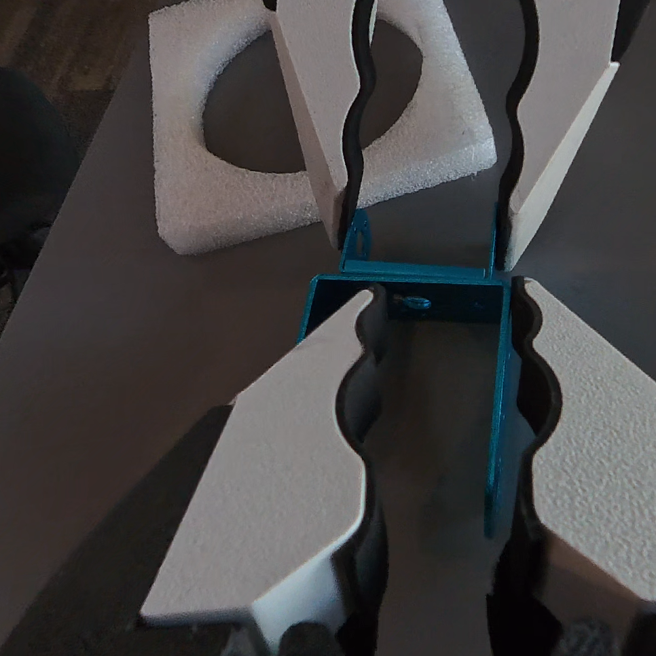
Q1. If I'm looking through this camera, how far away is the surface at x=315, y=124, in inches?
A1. Somewhere near 5.7 inches.

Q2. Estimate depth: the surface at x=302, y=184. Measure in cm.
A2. 19.1 centimetres.

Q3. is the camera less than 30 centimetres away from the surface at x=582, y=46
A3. yes

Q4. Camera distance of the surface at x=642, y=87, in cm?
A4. Looks like 17.5 centimetres.

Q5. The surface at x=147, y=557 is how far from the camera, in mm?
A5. 76 millimetres.

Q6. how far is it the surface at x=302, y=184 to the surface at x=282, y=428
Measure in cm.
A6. Looks like 11.7 centimetres.

